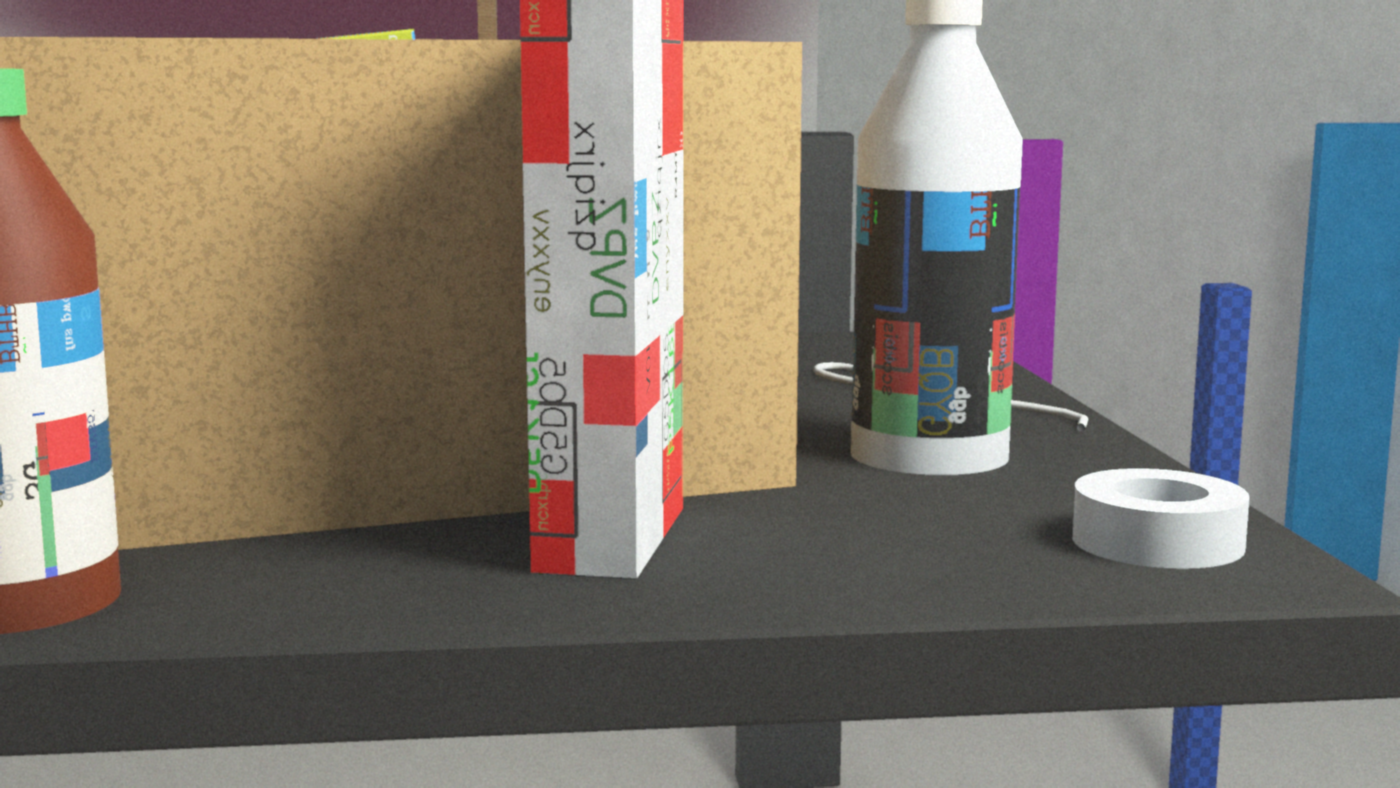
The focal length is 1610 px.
Prompt: Please report the distance between the lens and the spot at pixel column 463, row 290. Measure in centimeters. A rough figure will do.
Response: about 57 cm

Prompt: Tell me the distance from the camera to the spot at pixel column 532, row 77. Measure in centimeters. A rough figure will do.
Response: about 49 cm

Prompt: Which one is farther, camera-wise: the spot at pixel column 286, row 676 or the spot at pixel column 877, row 197?
Response: the spot at pixel column 877, row 197

Prompt: Distance from camera to the spot at pixel column 1030, row 6 minus distance to the bottle @ column 936, row 256: what is it in centimeters? A rough figure will do.
Response: about 366 cm

Prompt: Is the spot at pixel column 371, row 651 less than 80 cm out from the lens?
Response: yes

Prompt: Need depth of the spot at pixel column 15, row 408 from the camera. Measure in centimeters. A rough figure will do.
Response: about 46 cm

